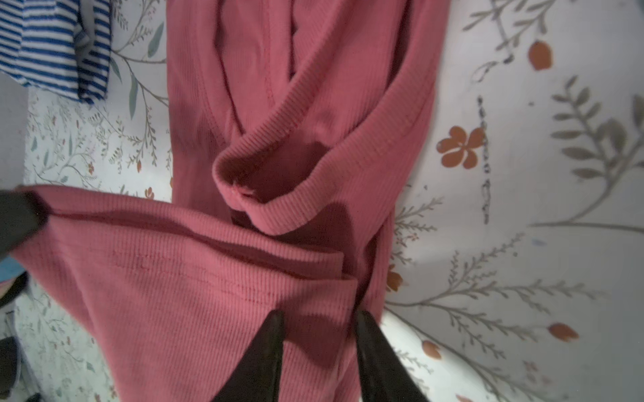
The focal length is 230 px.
how far do the fingers have to go forward to get to the striped cloth @ (54, 51)
Answer in a sentence. Along the tool axis, the striped cloth @ (54, 51) sits beyond the tool tip by 18.6 centimeters.
Sideways adjustment for the striped cloth @ (54, 51)? Answer in a sentence. The TCP must translate sideways to align with the striped cloth @ (54, 51), by 25.5 centimeters to the left.
